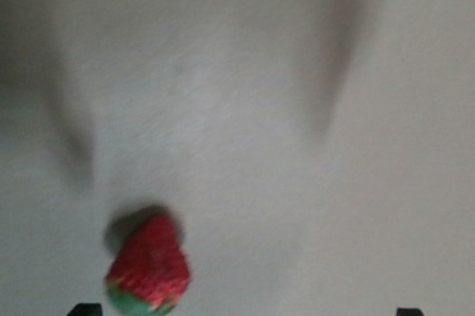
**Question:** Quick one: is the strawberry under 3 inches wide? True or false?
**Answer:** true

**Question:** For this image, determine the depth of the strawberry. Use inches. No need to be exact. Leave out the unit.
**Answer:** 7

